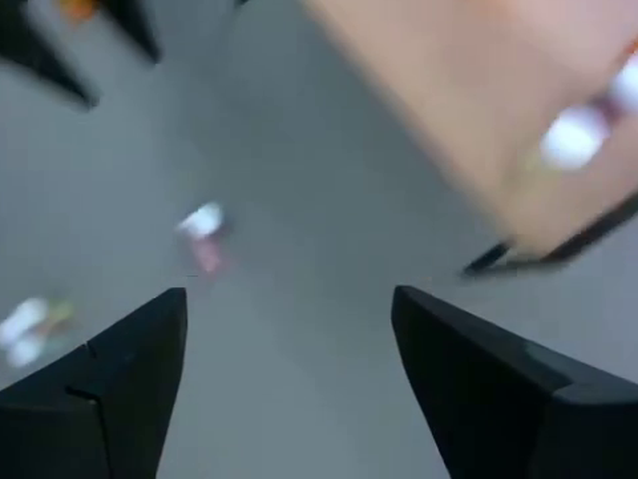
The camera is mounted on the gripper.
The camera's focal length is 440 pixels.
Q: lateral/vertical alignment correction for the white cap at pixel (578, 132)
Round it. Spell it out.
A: right: sixteen centimetres, then up: three centimetres
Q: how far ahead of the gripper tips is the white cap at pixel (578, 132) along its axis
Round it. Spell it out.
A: fourteen centimetres
